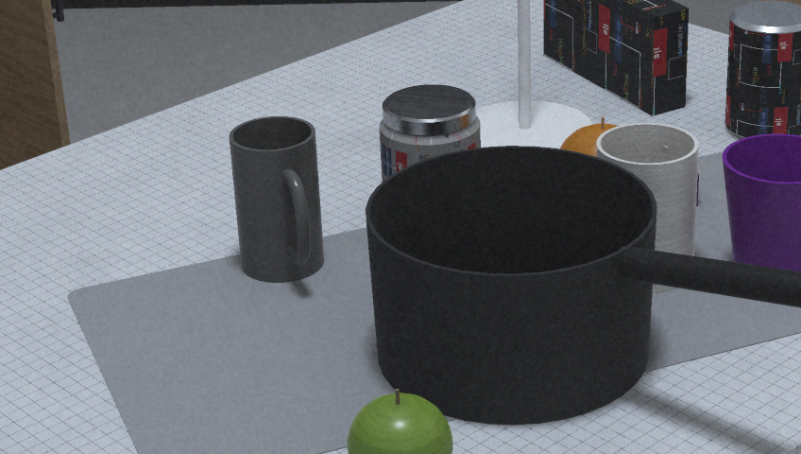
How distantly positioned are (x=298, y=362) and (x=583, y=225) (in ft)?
0.77

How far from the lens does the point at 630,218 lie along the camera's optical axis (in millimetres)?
1254

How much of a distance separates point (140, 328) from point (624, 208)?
0.37 metres

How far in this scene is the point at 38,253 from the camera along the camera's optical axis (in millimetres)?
1426

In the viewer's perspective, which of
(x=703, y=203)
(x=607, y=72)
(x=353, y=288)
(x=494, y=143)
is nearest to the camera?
(x=353, y=288)

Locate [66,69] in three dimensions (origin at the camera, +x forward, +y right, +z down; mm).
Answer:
(4190, -798, -376)

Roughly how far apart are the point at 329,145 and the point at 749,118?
37.6 cm

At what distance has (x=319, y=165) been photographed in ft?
5.09

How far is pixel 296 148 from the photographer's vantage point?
1.32 m

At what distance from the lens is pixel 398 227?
1.27m

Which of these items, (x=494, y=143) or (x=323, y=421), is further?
(x=494, y=143)

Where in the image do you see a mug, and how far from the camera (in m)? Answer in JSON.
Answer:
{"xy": [277, 199], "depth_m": 1.329}

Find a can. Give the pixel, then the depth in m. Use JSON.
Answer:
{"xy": [764, 69], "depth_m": 1.520}

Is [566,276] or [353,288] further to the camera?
[353,288]

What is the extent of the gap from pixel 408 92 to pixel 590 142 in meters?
0.15

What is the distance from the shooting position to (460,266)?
1.33m

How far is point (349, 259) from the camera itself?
1391mm

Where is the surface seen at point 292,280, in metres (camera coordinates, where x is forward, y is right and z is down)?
(1.363, -0.084, 0.041)

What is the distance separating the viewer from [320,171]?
1.54 metres
